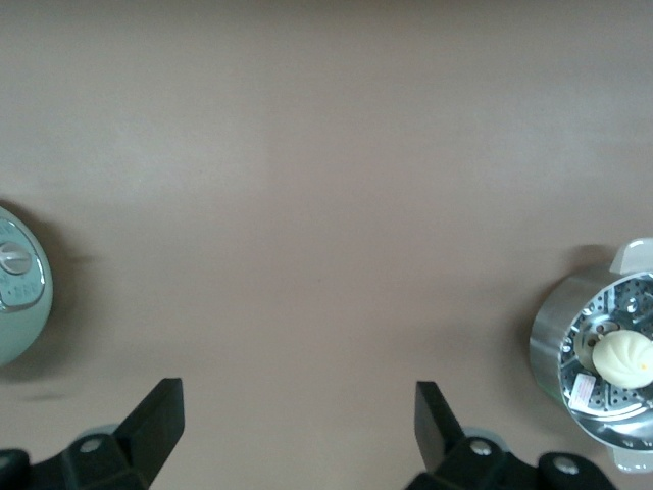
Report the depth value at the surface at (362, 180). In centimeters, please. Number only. 54.7
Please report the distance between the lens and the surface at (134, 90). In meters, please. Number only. 0.535
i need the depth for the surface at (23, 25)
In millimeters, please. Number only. 526
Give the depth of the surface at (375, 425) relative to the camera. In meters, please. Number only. 0.588
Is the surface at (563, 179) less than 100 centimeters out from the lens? yes
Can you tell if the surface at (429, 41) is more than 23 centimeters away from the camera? yes
